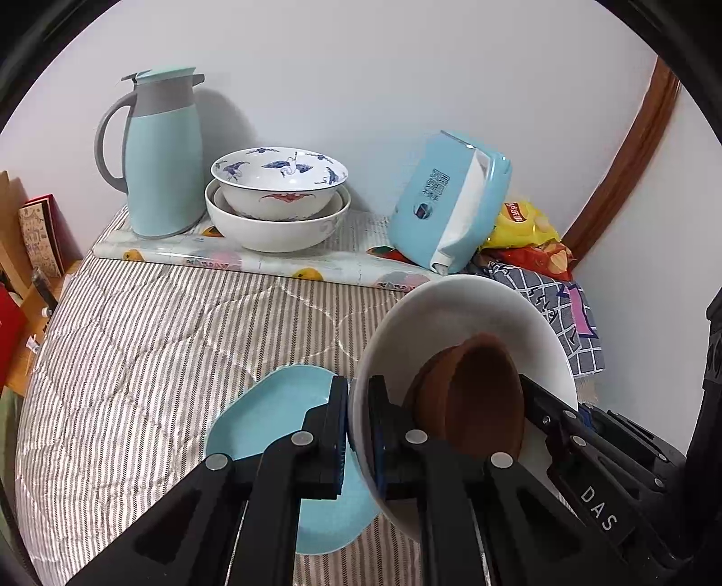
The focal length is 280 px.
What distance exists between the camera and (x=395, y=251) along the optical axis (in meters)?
0.429

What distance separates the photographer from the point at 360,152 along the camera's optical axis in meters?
0.400

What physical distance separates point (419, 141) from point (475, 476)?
0.469m

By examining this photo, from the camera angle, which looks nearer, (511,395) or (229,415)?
(511,395)

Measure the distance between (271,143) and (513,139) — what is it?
1.388ft

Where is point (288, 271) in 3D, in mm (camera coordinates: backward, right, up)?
(-326, -82, 52)

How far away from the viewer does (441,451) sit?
0.071 m

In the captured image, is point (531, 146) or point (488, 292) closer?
point (488, 292)

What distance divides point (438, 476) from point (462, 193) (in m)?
0.336

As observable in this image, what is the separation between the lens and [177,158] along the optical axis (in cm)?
25.8

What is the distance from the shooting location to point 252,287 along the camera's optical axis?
1.041 feet

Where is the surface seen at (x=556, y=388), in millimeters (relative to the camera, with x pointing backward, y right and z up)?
(-120, 110, -41)

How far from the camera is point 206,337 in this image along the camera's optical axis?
0.868ft

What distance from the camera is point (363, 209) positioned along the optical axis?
48.5 centimetres

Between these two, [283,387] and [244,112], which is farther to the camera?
[244,112]

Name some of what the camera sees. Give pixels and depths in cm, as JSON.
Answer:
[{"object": "white bowl", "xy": [456, 311], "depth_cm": 13.4}]

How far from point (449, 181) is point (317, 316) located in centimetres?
24.0

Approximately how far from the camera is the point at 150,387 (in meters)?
0.213
